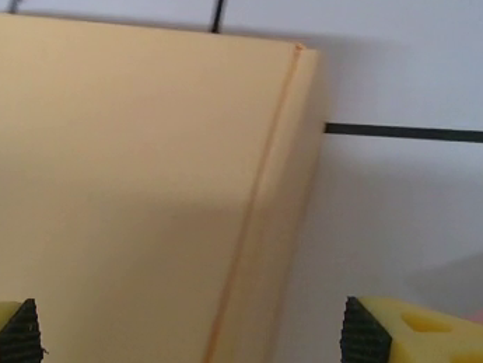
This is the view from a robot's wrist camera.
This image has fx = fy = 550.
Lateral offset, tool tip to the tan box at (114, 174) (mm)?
20 millimeters left
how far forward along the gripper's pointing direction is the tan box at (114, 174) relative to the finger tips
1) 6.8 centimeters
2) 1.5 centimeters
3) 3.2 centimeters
1) 6.8 centimeters
